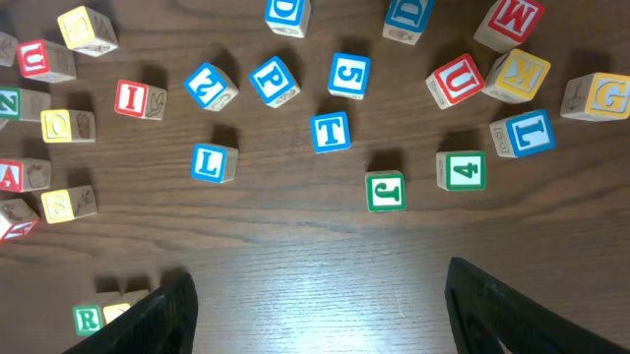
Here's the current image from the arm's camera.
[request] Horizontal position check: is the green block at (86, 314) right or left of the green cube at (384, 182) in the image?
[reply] left
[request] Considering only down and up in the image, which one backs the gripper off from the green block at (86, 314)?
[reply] up
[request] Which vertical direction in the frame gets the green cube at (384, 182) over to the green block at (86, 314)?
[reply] down
